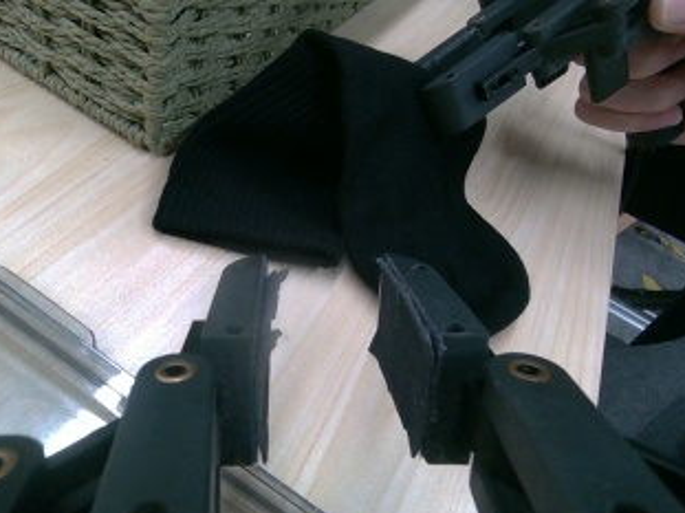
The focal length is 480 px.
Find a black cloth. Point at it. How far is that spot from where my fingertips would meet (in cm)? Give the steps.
Where the fingertips would meet: pixel (321, 295), depth ≈ 11.4 cm
Black cloth: pixel (316, 175), depth ≈ 20.5 cm
Forward = object depth - fingertip depth = 20.5 - 11.4 = 9.1 cm
Right of the fingertips ≈ 0.5 cm
Down from the fingertips ≈ -4.6 cm
Distance = sqrt(forward^2 + right^2 + down^2) = sqrt(9.1^2 + 0.5^2 + (-4.6)^2) = 10.2 cm
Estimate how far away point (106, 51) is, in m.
0.18
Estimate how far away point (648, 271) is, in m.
1.37
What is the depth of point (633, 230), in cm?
146.2
